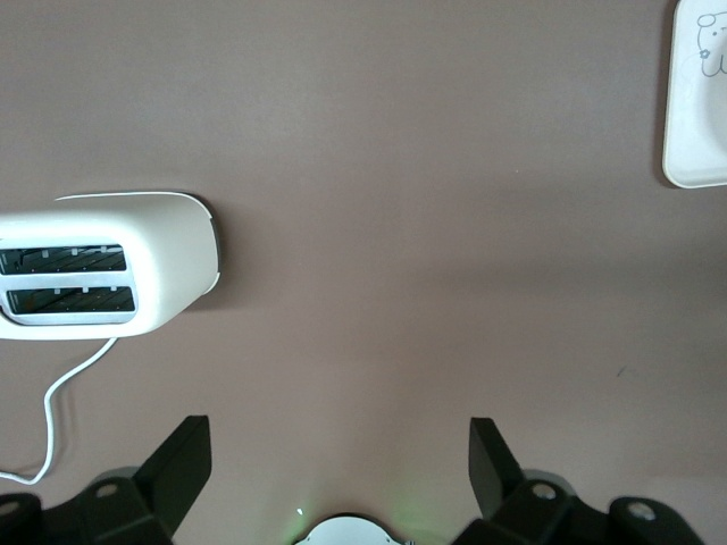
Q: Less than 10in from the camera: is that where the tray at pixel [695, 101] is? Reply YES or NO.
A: NO
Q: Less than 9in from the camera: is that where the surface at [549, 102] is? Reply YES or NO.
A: NO
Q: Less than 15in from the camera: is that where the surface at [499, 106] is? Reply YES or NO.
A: NO
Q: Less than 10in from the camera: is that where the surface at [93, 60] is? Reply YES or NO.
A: NO
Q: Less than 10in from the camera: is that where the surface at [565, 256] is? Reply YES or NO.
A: NO
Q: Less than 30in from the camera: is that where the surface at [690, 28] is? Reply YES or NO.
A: YES
